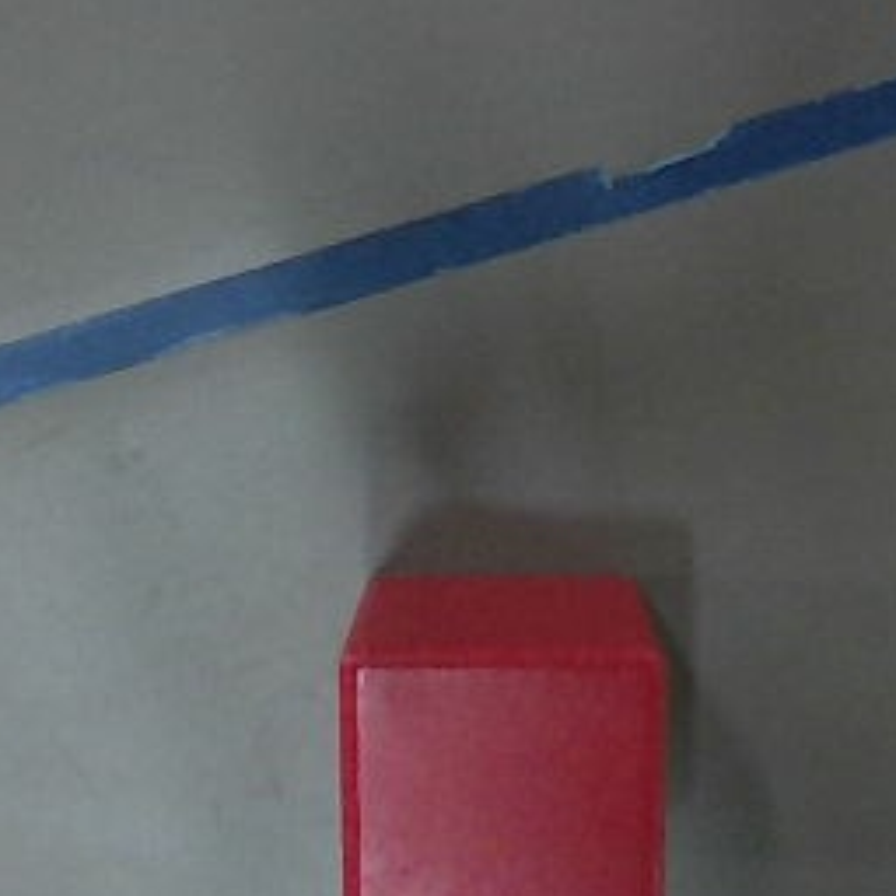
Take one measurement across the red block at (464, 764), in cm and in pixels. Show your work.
Physical span ≈ 4.7 cm
Opposite edges: (344, 764), (663, 764)
Span in pixels = 663 - 344 = 319 px
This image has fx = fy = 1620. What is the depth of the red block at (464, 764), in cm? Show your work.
Distance = focal length · physical span / span in pixels = 1620 · 4.7 / 319 = 23.9 cm
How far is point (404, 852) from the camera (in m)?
0.242
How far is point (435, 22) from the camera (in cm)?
26.8
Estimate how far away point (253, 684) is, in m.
0.292
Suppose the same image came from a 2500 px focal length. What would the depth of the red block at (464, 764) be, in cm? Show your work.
Distance = focal length · physical span / span in pixels = 2500 · 4.7 / 319 = 36.8 cm
